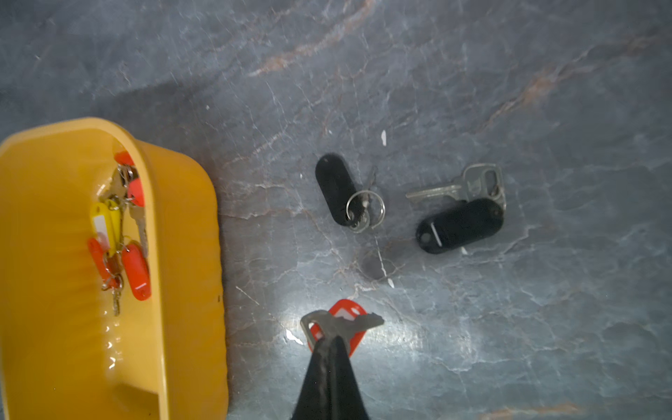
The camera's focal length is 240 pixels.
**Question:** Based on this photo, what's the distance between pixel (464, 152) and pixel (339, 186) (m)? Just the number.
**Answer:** 0.080

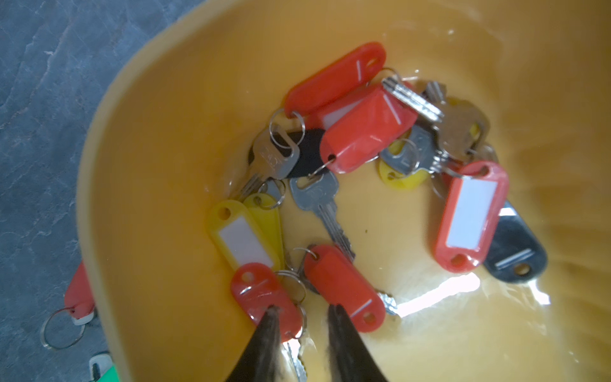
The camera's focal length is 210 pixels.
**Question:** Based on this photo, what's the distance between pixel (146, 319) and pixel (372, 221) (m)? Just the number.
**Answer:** 0.099

